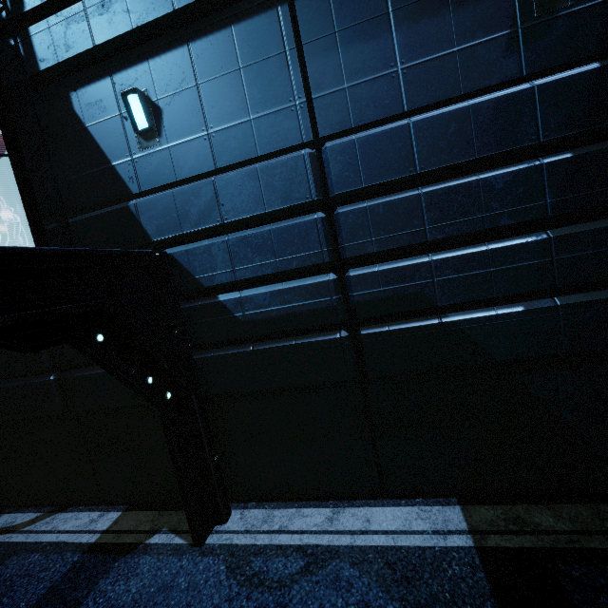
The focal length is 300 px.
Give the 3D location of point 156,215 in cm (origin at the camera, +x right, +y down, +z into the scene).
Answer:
(-249, -150, 512)

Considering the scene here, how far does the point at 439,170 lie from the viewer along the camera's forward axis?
4.19 metres

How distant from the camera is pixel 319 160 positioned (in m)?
4.87

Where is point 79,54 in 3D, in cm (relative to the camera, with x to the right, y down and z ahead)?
(-369, -410, 499)

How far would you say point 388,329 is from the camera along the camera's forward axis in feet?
15.2

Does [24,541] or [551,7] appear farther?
[24,541]

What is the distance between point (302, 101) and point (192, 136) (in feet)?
6.20

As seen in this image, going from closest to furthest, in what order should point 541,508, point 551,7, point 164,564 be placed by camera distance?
point 551,7
point 541,508
point 164,564

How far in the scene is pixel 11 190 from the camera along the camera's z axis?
5988 mm

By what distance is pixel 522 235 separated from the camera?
4262 millimetres

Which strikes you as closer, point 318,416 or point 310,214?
point 310,214

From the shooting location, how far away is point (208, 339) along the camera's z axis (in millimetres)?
5277

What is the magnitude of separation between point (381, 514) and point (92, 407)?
5.74m

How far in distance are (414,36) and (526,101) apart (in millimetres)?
1734

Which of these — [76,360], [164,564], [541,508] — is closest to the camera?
[541,508]

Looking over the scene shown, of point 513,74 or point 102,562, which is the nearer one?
point 513,74

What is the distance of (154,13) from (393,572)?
874 cm

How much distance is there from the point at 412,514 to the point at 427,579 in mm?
1011

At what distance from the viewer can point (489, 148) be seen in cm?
400

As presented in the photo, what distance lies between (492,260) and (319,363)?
2.91 m

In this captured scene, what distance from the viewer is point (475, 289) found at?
4293 millimetres

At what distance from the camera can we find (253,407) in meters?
5.54

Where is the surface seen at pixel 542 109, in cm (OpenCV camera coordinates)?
(301, -245, 383)
